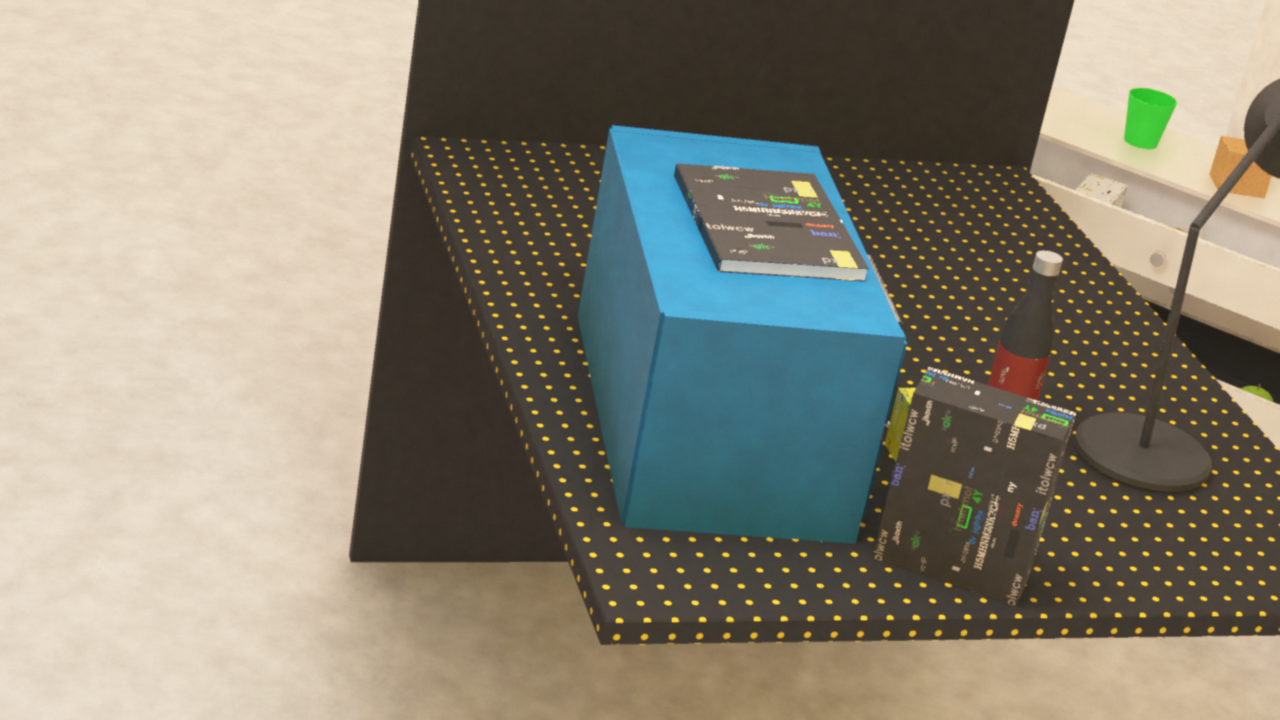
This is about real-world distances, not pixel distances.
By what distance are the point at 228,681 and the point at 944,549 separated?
124.2cm

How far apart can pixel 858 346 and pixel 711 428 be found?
0.172 m

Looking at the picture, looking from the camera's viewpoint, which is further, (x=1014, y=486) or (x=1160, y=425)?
(x=1160, y=425)

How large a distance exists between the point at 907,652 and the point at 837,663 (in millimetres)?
126

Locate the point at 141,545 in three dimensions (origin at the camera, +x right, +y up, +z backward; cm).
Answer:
(-74.5, -27.7, -355.4)

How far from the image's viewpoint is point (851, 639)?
240.5cm

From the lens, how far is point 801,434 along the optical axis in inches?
96.27

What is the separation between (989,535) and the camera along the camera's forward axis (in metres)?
2.439

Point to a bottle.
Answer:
(1028,333)

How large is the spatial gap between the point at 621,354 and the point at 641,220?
5.73 inches

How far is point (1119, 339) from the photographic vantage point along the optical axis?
3071 millimetres

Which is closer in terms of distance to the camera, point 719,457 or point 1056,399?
point 719,457

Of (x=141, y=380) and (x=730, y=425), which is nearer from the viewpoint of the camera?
(x=730, y=425)

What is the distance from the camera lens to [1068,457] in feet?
9.075

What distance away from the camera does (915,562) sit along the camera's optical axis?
2.482 metres

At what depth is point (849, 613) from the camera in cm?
239.9

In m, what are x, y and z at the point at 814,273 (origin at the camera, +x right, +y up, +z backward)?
(0.183, 0.091, -2.493)

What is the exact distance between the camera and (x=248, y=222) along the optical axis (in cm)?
457.1
